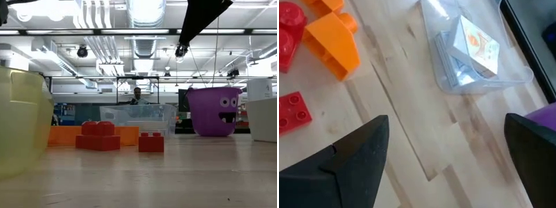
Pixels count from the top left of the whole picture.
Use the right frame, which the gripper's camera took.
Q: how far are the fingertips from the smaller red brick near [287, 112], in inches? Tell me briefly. approx 7 inches
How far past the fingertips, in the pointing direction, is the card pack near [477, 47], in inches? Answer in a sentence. The card pack near [477, 47] is 10 inches ahead.
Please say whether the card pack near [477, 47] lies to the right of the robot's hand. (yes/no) yes
